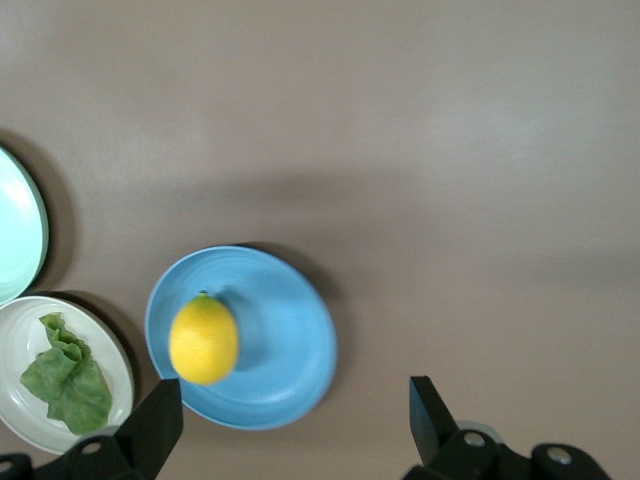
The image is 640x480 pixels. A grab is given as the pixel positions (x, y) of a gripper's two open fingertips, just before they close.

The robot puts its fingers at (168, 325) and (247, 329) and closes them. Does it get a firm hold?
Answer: Yes

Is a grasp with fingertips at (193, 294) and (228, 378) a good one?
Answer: Yes

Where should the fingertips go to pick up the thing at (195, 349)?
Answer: [[170, 312], [248, 357]]

